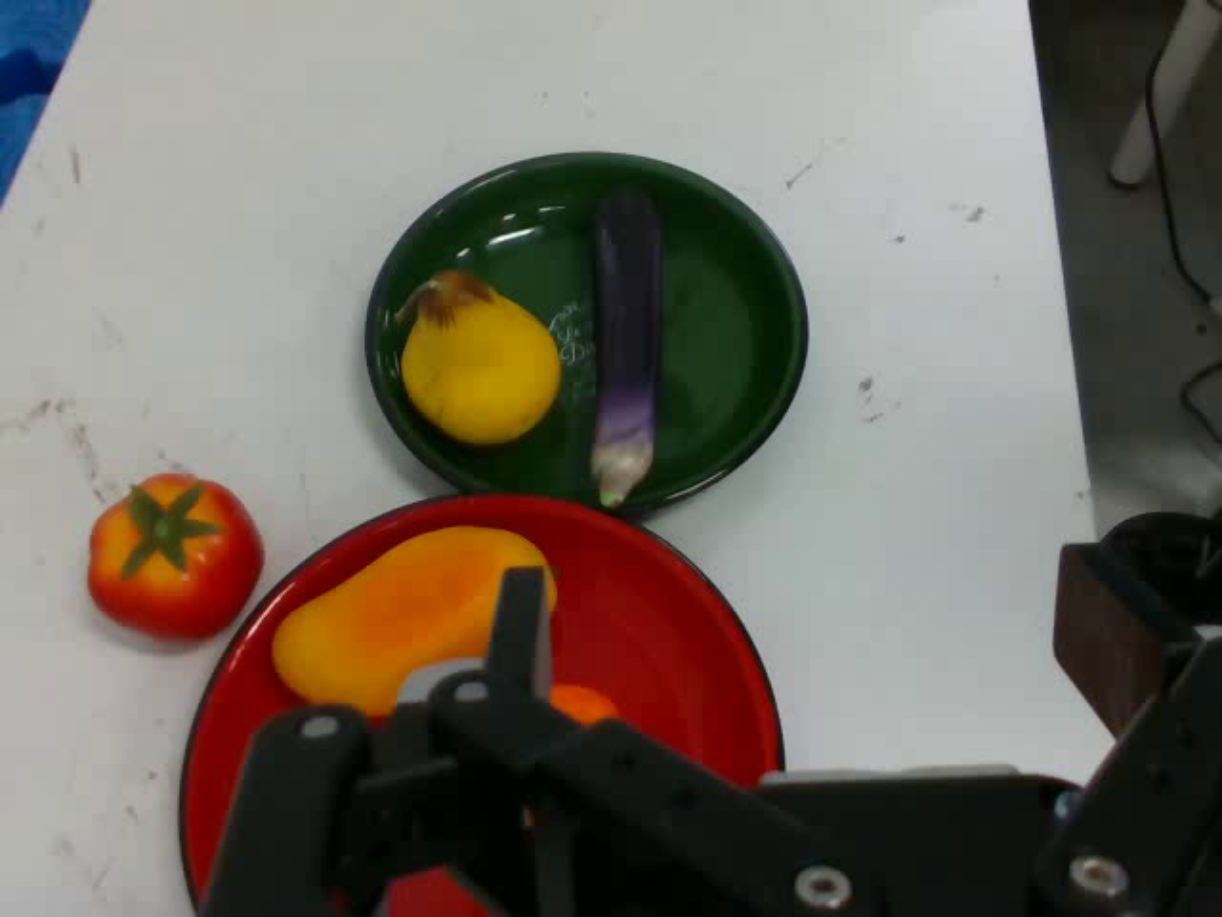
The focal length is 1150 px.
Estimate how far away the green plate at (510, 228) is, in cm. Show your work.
Actual span ~ 22.0 cm
Edges: (370, 302), (805, 353)
Span in pixels = sqrt((805 - 370)**2 + (353 - 302)**2) = 438 px
Depth = focal length * actual span / span in pixels = 1150 * 22.0 / 438 = 57.8 cm
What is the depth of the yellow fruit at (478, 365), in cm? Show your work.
Actual span ~ 7.4 cm
Edges: (416, 319), (543, 414)
Span in pixels = sqrt((543 - 416)**2 + (414 - 319)**2) = 159 px
Depth = focal length * actual span / span in pixels = 1150 * 7.4 / 159 = 53.5 cm
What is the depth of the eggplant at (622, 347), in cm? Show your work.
Actual span ~ 3.1 cm
Edges: (597, 347), (660, 348)
Span in pixels = sqrt((660 - 597)**2 + (348 - 347)**2) = 63 px
Depth = focal length * actual span / span in pixels = 1150 * 3.1 / 63 = 56.6 cm
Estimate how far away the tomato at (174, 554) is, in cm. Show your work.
Actual span ~ 6.8 cm
Edges: (153, 635), (196, 478)
Span in pixels = sqrt((196 - 153)**2 + (635 - 478)**2) = 163 px
Depth = focal length * actual span / span in pixels = 1150 * 6.8 / 163 = 48.0 cm
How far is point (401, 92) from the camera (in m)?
0.697
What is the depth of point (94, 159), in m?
0.674
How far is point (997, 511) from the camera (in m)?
0.558
